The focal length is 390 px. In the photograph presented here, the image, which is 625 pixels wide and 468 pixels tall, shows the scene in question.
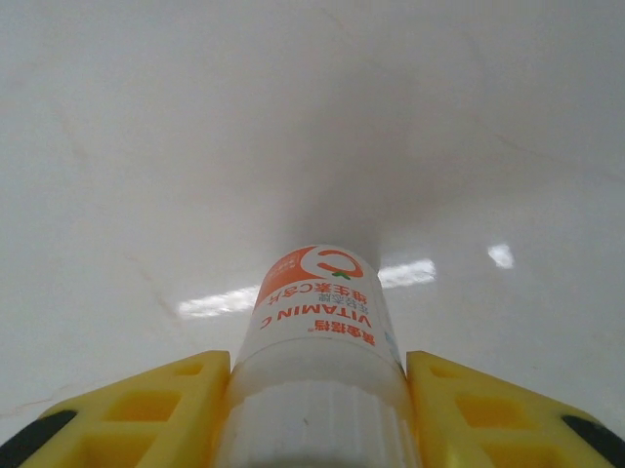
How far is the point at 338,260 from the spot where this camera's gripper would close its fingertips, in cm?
3.4

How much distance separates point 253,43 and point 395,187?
0.230 ft

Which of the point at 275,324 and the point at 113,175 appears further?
the point at 113,175

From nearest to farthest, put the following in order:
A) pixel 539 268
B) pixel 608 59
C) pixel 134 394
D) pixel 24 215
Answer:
pixel 134 394 → pixel 608 59 → pixel 539 268 → pixel 24 215

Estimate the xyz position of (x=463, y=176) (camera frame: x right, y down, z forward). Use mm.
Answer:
(54, -20, 135)

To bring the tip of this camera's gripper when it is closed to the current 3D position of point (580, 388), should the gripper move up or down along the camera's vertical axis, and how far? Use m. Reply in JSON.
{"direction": "down", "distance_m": 0.030}

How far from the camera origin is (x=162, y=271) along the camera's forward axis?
0.164 meters

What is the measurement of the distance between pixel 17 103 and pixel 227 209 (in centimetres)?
9.2

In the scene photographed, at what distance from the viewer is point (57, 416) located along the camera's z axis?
0.206 feet

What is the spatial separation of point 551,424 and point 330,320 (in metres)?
0.043

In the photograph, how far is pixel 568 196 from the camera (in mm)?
132

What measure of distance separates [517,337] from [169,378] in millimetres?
135

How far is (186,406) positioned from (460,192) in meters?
0.112

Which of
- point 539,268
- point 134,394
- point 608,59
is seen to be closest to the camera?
point 134,394

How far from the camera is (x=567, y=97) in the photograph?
0.399 ft

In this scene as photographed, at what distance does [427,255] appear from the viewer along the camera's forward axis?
14.6 cm

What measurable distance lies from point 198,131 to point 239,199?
2.9 centimetres

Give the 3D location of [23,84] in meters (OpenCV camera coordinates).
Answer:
(-0.110, -0.058, 0.146)

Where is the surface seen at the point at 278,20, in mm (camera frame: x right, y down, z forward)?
(-11, -71, 126)

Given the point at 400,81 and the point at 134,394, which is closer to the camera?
the point at 134,394

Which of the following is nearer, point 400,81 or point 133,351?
point 400,81

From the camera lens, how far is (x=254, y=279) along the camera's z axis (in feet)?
0.523

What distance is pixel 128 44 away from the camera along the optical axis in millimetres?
135

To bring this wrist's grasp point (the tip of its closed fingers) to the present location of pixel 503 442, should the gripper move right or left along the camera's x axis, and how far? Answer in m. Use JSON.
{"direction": "right", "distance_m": 0.028}

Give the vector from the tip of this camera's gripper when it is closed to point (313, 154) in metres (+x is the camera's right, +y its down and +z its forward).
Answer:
(0.000, -0.062, 0.045)

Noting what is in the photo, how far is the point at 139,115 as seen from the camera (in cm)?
14.3

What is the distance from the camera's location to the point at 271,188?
0.146 metres
